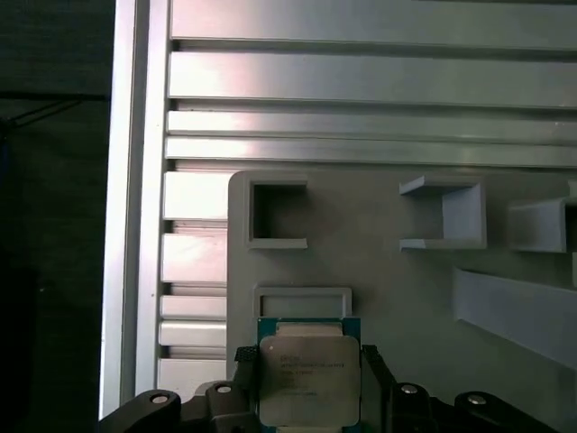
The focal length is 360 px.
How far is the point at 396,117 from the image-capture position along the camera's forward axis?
0.235 m

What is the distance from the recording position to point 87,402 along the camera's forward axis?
1046mm

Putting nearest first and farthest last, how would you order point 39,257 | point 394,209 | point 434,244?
point 434,244 < point 394,209 < point 39,257

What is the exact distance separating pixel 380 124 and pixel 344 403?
168 millimetres

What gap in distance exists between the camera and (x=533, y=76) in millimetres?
235

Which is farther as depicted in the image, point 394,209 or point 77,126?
point 77,126

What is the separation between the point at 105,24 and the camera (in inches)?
43.42

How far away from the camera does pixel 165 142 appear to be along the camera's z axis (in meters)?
0.234

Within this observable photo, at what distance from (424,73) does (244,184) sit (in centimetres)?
14.6

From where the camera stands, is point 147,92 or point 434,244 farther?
point 147,92

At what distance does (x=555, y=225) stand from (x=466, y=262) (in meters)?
0.052

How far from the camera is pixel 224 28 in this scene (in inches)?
9.26

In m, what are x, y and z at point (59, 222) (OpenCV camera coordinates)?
(-0.687, 0.007, 1.074)

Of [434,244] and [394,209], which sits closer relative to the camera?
[434,244]

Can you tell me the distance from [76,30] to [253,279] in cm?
125.5

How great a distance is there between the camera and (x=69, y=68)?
1.096 metres

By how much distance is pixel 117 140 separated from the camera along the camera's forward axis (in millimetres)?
232

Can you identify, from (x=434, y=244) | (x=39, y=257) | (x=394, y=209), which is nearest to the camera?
(x=434, y=244)

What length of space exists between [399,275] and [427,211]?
0.044 meters

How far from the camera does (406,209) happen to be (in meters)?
0.225

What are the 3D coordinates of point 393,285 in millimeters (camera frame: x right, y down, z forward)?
(67, 41, 223)

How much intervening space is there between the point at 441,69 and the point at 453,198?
90mm

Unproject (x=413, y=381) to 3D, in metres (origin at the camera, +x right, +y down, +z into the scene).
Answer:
(0.078, 0.100, 0.220)
